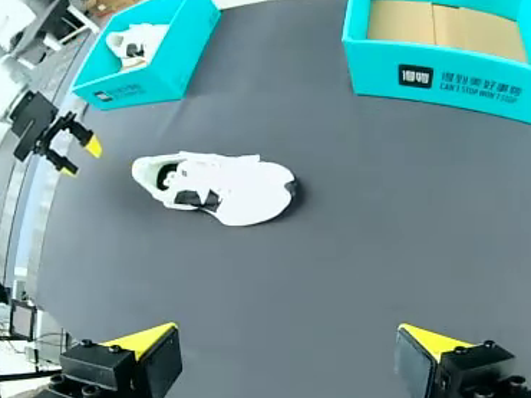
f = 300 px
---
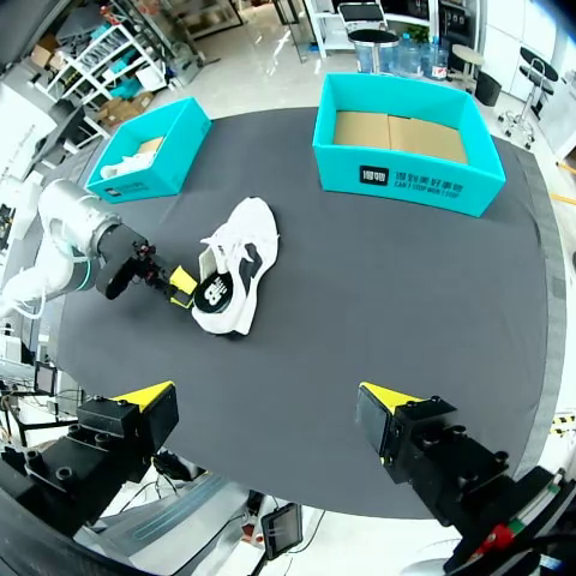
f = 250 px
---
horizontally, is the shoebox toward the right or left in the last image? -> Right
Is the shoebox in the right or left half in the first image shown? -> Right
